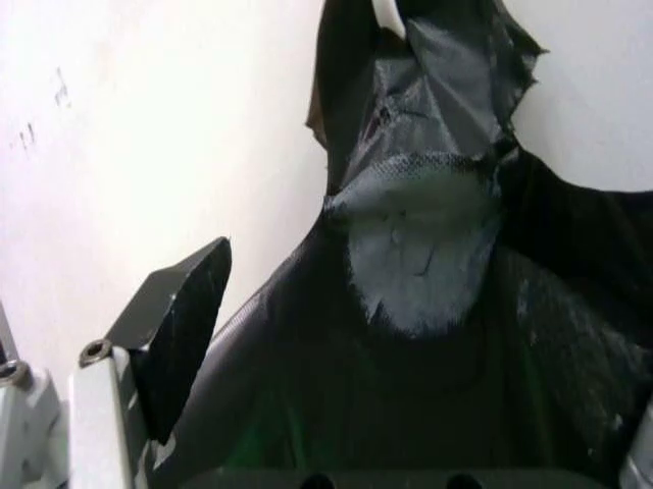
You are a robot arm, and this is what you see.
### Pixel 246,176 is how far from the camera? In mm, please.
The camera is 208 mm from pixel 246,176.

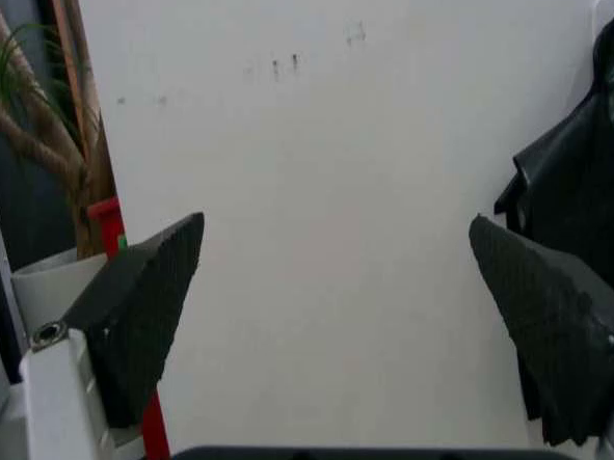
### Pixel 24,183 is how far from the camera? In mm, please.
The camera is 1009 mm from pixel 24,183.

